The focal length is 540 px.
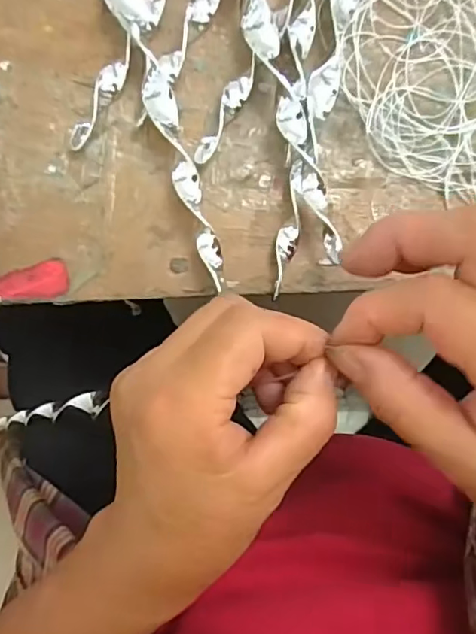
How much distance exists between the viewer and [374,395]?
0.182m

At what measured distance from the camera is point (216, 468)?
17.7cm

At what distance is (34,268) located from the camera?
280 mm

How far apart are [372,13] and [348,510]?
0.870ft

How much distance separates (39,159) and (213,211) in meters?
0.089

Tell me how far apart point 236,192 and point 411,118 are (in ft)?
0.325

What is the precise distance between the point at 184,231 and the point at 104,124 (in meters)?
0.065

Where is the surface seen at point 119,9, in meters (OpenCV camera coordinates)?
(-0.056, -0.147, 0.275)

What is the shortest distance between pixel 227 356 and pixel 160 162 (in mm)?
147

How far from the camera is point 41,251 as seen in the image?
27.9 centimetres

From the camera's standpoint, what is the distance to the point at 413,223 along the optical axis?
0.173 m

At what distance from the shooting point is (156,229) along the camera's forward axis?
283 millimetres

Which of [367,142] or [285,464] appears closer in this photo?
[285,464]

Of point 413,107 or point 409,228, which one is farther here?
point 413,107

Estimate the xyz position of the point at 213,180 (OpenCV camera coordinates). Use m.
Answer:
(-0.012, -0.069, 0.283)

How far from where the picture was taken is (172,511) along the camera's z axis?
0.580 feet

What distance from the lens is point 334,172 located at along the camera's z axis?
28.7 centimetres

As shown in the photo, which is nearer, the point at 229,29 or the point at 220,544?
the point at 220,544

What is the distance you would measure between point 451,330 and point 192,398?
0.083 metres

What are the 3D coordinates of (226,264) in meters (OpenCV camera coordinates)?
(-0.006, -0.027, 0.285)

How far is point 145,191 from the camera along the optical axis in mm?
284
